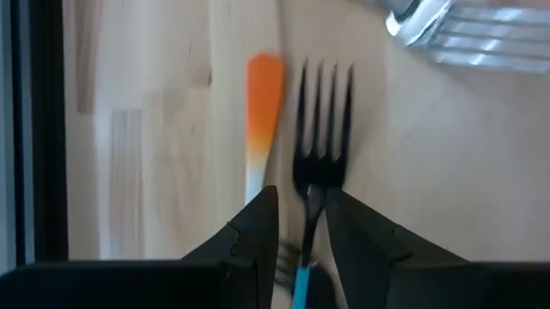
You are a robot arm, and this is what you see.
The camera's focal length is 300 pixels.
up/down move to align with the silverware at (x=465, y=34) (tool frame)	up 6 cm
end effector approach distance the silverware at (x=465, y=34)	4 cm
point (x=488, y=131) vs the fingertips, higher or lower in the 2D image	higher
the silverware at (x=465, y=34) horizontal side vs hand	right
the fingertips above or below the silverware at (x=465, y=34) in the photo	below
